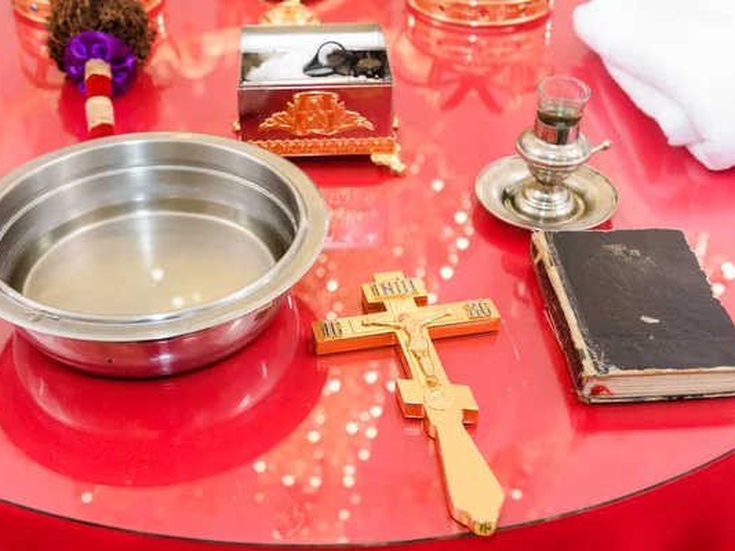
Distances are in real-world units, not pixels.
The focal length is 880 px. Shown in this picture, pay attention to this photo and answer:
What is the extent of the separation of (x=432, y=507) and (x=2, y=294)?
379 mm

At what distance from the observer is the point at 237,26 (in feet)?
4.57

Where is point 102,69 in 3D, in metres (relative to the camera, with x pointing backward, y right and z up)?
(-1.15, -0.35, 0.27)

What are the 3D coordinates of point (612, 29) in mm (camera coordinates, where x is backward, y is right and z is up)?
(-1226, 339, 340)

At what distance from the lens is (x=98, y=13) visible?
1.16 metres

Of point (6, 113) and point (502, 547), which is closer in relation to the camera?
point (502, 547)

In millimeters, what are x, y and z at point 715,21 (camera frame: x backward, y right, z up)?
(-1183, 462, 339)

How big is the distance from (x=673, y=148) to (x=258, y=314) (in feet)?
2.11

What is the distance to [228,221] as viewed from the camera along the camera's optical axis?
943mm

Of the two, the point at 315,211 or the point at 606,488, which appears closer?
the point at 606,488

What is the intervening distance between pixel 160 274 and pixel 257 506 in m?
0.30

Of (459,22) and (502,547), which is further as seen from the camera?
(459,22)

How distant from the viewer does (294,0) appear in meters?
1.37

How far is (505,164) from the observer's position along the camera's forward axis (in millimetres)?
1051

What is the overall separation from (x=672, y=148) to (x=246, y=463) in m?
0.72

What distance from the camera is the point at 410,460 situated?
702 millimetres

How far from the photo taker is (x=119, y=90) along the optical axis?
1195 mm

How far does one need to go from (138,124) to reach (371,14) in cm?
48

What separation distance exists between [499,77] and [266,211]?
515 millimetres

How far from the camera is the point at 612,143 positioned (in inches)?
44.6

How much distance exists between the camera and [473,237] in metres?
0.96

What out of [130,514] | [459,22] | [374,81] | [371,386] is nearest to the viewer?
[130,514]

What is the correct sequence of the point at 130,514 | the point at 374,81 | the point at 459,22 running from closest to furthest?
the point at 130,514, the point at 374,81, the point at 459,22
